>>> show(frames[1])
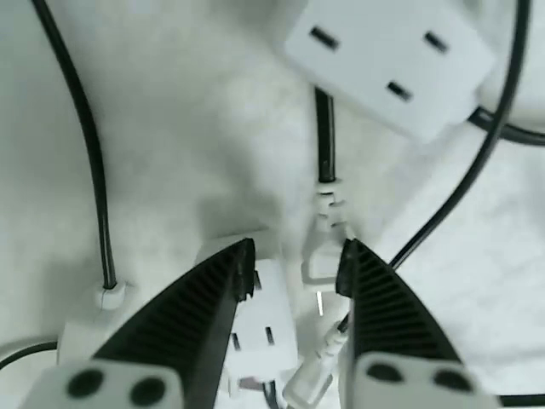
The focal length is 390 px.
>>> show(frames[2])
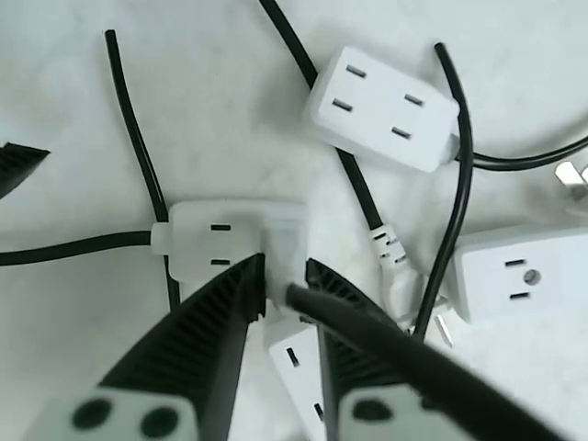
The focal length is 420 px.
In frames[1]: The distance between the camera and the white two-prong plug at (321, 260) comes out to 5 inches.
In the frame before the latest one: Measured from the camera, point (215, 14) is 4 inches away.
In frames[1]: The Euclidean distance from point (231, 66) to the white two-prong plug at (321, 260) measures 3 inches.
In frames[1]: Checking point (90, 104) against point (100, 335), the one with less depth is point (90, 104).
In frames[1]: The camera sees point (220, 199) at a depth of 5 inches.
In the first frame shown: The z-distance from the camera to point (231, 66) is 4 inches.
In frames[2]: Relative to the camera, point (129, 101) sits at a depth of 6 inches.
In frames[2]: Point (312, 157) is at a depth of 6 inches.
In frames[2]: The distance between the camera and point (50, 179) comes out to 6 inches.
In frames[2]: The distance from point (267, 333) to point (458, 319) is 3 inches.
